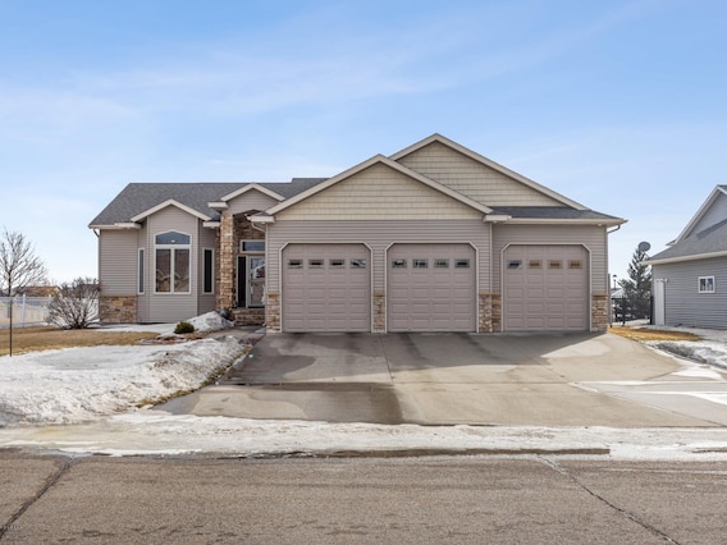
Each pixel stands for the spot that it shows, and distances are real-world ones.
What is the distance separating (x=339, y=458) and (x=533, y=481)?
6.50 feet

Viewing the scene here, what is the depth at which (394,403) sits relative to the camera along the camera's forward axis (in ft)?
31.6

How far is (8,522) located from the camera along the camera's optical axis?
4.39 metres

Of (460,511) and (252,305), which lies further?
(252,305)

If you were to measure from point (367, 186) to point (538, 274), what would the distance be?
20.2 feet

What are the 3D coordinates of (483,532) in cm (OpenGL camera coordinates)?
(85, -185, -427)

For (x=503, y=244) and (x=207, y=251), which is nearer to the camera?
(x=503, y=244)

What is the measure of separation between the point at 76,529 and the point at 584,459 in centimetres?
481

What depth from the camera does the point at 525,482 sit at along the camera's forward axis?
547cm

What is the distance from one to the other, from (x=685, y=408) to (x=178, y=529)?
809 centimetres

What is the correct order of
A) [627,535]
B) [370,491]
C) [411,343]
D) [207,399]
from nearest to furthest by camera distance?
[627,535] < [370,491] < [207,399] < [411,343]

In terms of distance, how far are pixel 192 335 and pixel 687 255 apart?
65.7 feet

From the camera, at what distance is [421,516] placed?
4.62 metres

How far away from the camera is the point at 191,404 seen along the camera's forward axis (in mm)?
9456

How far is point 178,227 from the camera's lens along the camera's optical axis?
2311 cm

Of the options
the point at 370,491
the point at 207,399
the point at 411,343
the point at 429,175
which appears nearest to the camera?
the point at 370,491

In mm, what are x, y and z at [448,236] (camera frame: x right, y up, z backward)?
(2621, 1126, -18513)

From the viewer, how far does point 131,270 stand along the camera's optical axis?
24.0 meters

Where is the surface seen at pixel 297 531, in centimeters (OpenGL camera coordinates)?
(-47, -186, -430)

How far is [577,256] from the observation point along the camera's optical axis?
1936cm

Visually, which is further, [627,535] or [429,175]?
[429,175]

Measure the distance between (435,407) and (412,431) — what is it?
5.82 feet

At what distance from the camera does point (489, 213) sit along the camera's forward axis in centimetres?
1828
